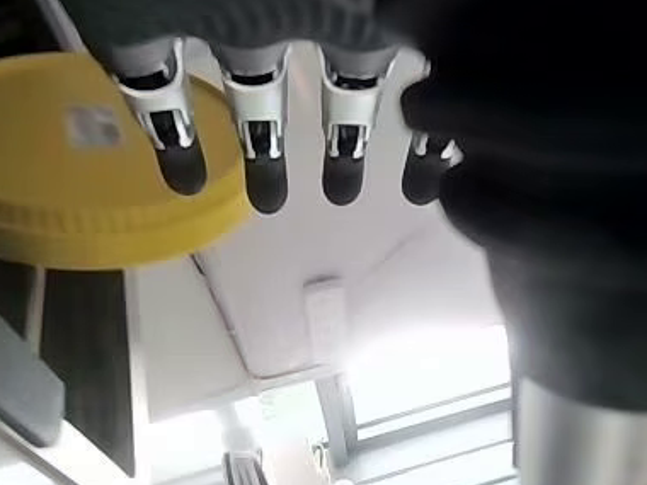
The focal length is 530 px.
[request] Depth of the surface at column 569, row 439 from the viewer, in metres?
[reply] Around 0.065 m
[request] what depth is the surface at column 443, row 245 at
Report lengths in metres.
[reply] Around 0.909 m
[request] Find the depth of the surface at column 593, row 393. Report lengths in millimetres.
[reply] Around 61 mm
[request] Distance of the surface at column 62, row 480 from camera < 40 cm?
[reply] Yes
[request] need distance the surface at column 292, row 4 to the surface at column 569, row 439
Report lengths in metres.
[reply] Around 0.065 m
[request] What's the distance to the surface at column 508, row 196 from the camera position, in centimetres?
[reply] Around 6.0 cm
